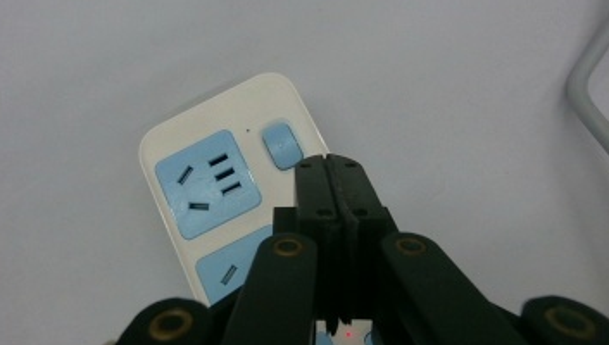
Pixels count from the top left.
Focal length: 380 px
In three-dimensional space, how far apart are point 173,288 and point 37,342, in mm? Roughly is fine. 67 millimetres
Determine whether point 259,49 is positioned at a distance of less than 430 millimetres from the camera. Yep
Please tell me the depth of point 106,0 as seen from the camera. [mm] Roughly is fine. 197 millimetres
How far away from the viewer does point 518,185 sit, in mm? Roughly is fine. 169 millimetres
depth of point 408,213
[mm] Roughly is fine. 170 millimetres
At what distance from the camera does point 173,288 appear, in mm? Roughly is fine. 168 millimetres
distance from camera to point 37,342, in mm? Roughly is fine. 167 millimetres
